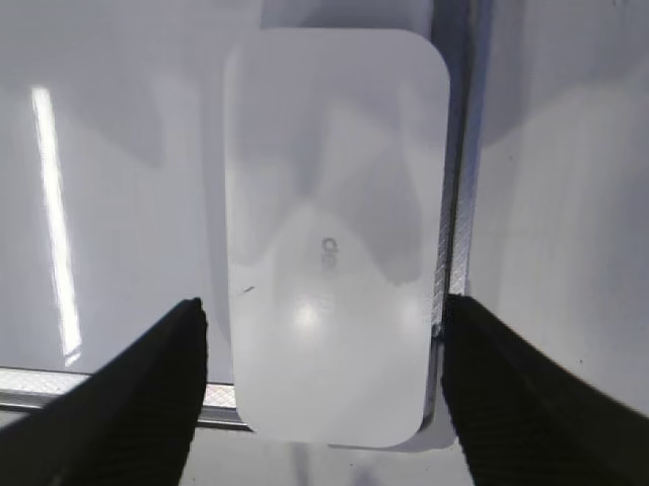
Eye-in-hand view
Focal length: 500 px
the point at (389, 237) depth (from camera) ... 141 mm
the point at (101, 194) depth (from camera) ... 187 mm
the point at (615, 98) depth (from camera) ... 163 mm
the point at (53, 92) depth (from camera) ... 178 mm
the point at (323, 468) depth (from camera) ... 215 mm
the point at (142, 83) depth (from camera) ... 174 mm
